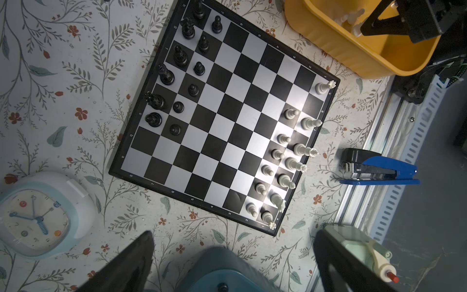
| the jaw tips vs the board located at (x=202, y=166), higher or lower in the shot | lower |
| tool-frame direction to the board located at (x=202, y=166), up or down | down |
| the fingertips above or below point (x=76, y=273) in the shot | above |
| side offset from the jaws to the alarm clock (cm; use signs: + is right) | -24.5 |
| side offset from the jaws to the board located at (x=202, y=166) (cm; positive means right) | -4.7 |
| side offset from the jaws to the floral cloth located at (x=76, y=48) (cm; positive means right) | -21.9 |
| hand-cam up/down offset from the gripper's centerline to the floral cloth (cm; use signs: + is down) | -10.0 |
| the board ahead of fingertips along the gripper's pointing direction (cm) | 15.6 |
